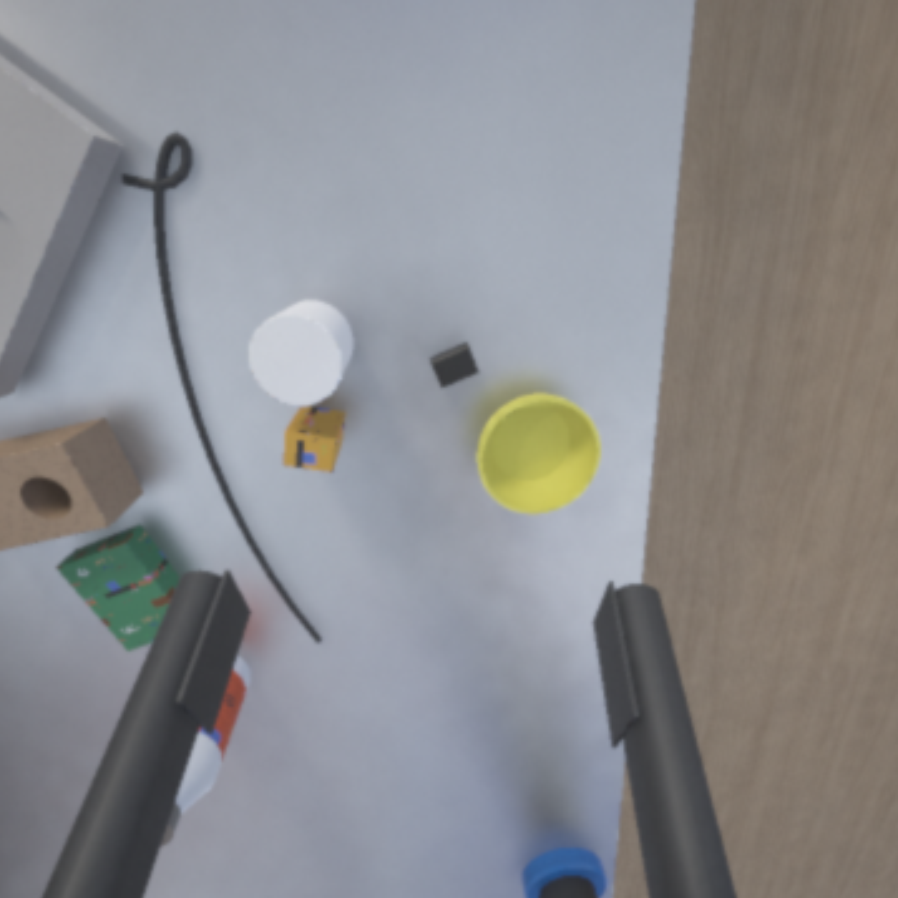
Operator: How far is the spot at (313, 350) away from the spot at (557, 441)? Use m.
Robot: 0.174
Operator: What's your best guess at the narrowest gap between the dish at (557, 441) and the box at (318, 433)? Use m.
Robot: 0.085
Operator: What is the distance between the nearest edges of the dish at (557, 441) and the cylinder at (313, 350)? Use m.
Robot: 0.091
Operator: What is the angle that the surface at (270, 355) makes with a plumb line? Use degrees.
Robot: 90
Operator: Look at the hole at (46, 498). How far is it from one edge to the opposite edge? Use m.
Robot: 0.027
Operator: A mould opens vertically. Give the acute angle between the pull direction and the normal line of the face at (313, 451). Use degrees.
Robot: 1
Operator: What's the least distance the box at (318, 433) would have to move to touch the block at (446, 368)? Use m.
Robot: 0.063
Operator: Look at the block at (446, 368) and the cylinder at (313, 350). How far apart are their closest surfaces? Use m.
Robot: 0.047
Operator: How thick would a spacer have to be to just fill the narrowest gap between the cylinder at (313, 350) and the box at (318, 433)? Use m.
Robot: 0.018
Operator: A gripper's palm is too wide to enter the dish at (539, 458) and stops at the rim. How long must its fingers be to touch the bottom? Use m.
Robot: 0.026
